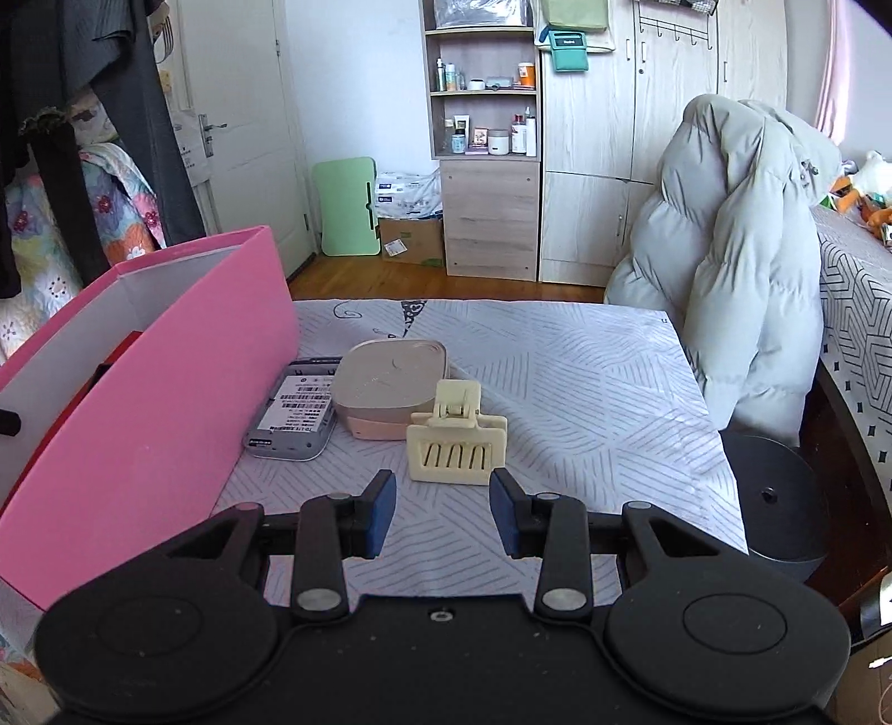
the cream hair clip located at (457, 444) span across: 2.0 inches
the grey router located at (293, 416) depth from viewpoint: 10.4 inches
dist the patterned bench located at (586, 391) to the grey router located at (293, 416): 7.7 inches
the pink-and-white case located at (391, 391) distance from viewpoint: 9.6 inches
